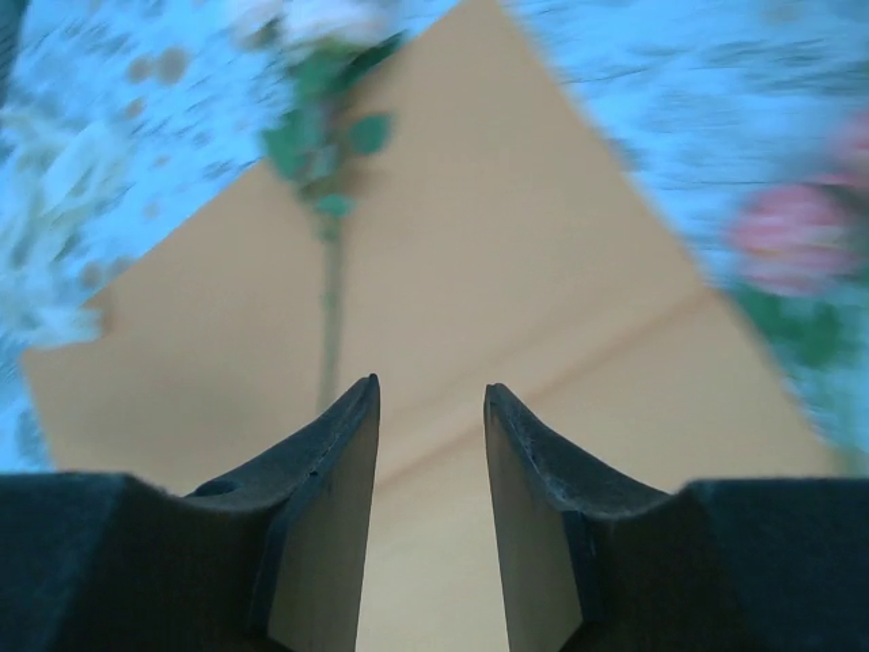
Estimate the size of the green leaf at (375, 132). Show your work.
Physical size ≈ 3.6 cm
Endpoints: (349, 141), (392, 127)
Size in the image = √((392 − 349)² + (141 − 127)²) = 45 px
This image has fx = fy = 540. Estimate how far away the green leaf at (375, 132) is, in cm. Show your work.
Depth = focal length × physical size ÷ size in the image = 540 × 3.6 ÷ 45 = 43.2 cm
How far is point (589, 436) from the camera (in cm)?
34.5
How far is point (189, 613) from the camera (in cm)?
4.4
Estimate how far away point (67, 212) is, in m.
0.51
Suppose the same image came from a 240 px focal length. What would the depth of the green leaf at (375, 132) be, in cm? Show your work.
Depth = focal length × physical size ÷ size in the image = 240 × 3.6 ÷ 45 = 19.2 cm
